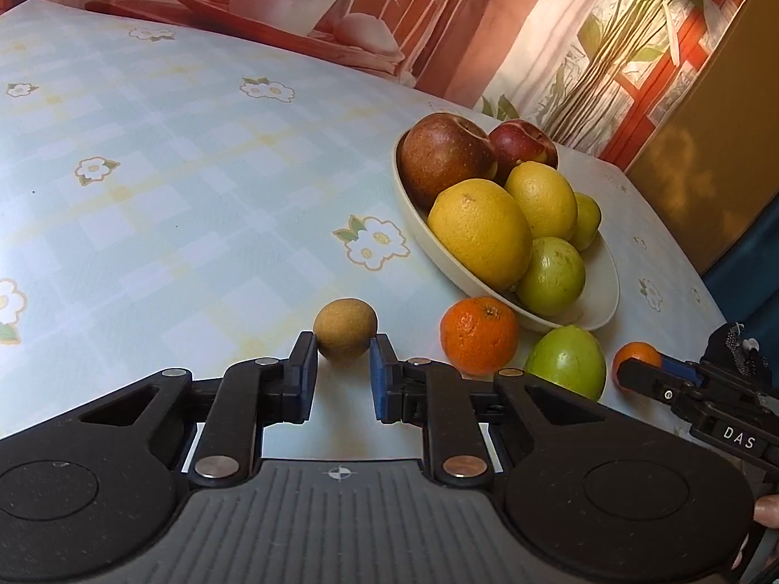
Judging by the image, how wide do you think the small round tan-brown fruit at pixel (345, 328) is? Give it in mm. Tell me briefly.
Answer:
About 23 mm across.
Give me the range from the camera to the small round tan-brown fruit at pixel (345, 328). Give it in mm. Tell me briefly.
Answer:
Roughly 146 mm.
